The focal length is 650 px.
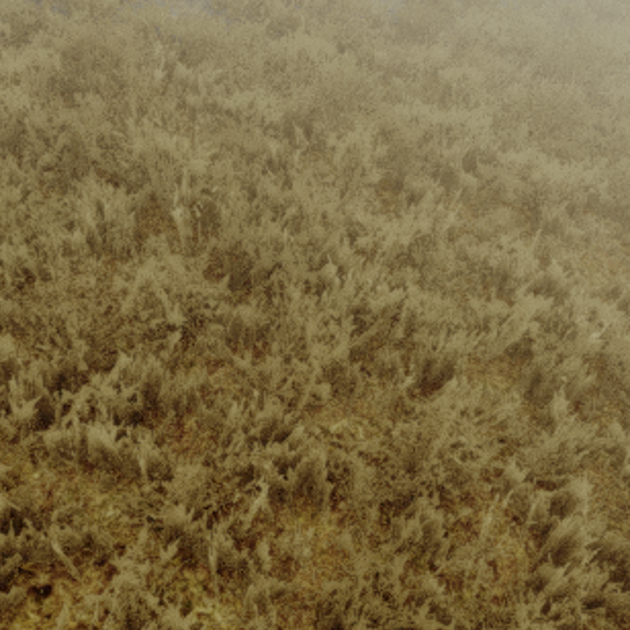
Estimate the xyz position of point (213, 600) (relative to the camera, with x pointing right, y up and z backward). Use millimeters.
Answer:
(-439, -1249, -2991)

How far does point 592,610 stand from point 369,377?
1699 millimetres

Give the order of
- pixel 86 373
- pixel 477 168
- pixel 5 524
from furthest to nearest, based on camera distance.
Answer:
pixel 477 168 → pixel 86 373 → pixel 5 524

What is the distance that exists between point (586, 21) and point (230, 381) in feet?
28.0

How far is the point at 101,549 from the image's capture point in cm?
300

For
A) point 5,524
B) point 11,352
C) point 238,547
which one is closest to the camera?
point 5,524

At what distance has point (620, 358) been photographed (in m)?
4.09

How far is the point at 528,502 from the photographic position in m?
3.49

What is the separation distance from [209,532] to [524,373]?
85.3 inches

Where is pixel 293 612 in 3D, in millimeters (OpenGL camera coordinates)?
(-88, -1326, -3031)

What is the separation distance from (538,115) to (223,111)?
3063 millimetres

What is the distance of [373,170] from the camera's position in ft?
16.2

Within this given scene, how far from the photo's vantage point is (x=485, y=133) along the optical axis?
6181mm

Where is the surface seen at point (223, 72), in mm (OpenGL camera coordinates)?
(-810, 2201, -5819)

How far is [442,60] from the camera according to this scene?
6.72 meters

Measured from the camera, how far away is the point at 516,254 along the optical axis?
469 centimetres

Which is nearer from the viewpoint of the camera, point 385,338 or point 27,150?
point 385,338

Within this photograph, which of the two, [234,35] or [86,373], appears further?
[234,35]

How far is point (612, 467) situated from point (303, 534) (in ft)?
6.46

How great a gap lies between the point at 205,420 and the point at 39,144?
96.3 inches

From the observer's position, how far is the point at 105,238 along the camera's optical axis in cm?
439

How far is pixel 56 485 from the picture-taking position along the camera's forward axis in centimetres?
324
